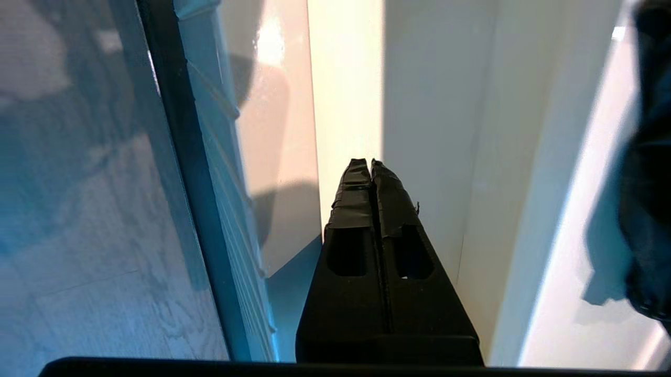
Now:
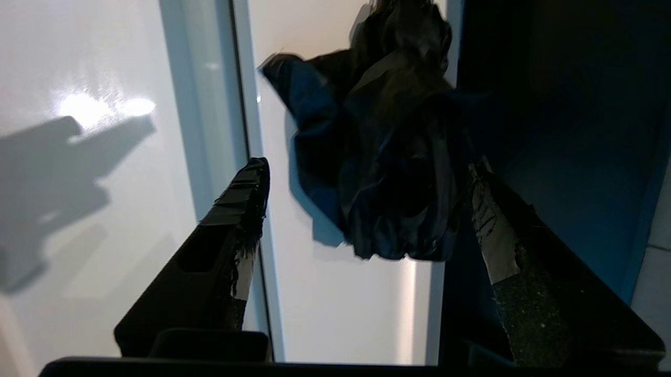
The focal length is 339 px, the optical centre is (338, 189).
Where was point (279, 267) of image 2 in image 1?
[528, 337]
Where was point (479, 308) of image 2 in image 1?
out of view
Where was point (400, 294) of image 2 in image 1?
[640, 354]
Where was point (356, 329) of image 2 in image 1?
out of view
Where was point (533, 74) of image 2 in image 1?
out of view
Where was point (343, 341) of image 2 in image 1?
out of view
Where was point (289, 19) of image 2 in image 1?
out of view
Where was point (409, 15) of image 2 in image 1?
out of view
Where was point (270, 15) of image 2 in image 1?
out of view
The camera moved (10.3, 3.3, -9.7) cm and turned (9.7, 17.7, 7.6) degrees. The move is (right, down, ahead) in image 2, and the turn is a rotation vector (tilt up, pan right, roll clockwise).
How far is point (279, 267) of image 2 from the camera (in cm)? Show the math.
In image 1: (528, 337)
Lens distortion: small
With the camera's turn undone = (528, 337) rotated by (-9.7, -17.7, -7.6) degrees = (437, 368)
Shift in x = 437 - 279 = 158 px
Pixels from centre = 437 - 338 = 99 px
Depth = (focal length * move right - pixels from centre * move ahead) / shift = (339 * 10.3 - 99 * (-9.7)) / 158 = (3491.7 - (-960.3)) / 158 = 4452 / 158 = 28.2 cm
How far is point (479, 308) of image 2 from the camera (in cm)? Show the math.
In image 1: out of view, so can't triangulate
Estimated depth ≈ 58.2 cm
